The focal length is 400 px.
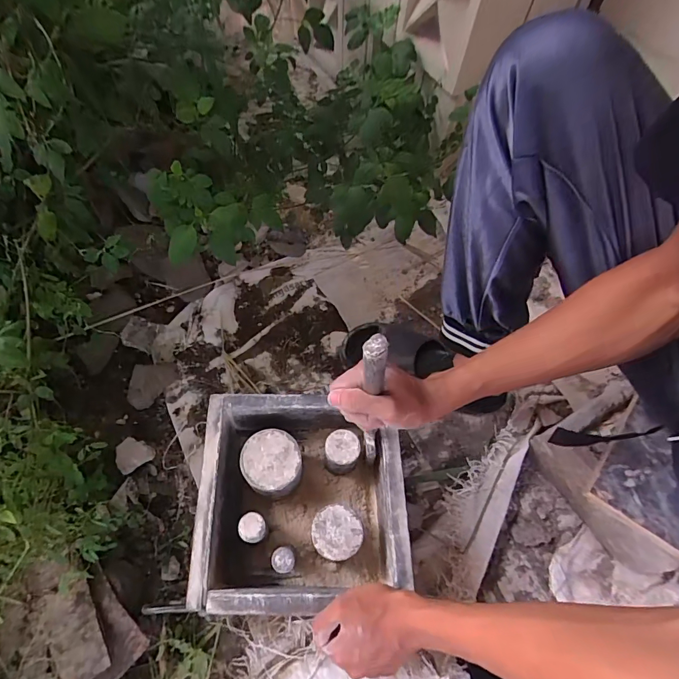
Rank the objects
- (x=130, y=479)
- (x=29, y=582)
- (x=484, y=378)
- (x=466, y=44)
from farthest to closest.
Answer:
(x=466, y=44) → (x=130, y=479) → (x=29, y=582) → (x=484, y=378)

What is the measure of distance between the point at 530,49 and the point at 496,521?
1.800 feet

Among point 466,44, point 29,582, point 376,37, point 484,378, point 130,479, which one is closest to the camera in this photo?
point 484,378

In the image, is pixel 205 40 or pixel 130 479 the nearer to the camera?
pixel 130 479

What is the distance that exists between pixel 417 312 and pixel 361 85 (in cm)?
45.3

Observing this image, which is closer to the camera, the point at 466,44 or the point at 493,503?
the point at 493,503

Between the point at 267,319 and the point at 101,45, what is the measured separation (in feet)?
1.704

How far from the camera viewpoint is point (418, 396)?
393mm

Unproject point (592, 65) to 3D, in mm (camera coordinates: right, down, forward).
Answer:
(208, -227, 364)

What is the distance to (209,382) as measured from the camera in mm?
660

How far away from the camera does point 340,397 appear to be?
38.5cm

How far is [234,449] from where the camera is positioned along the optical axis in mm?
573

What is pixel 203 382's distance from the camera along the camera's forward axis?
65.5cm

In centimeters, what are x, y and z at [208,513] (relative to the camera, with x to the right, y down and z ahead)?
(-15.4, 20.4, 45.4)

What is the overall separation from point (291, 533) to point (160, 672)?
0.217m

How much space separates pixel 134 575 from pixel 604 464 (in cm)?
61.2

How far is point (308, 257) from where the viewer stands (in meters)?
0.781

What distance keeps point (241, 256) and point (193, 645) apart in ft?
1.979

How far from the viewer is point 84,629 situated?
17.58 inches

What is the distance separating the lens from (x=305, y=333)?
72.1 centimetres

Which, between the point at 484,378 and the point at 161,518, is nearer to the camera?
the point at 484,378

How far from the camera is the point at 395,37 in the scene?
0.794 metres

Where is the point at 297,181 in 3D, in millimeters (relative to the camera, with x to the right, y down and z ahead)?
(-92, -331, 859)
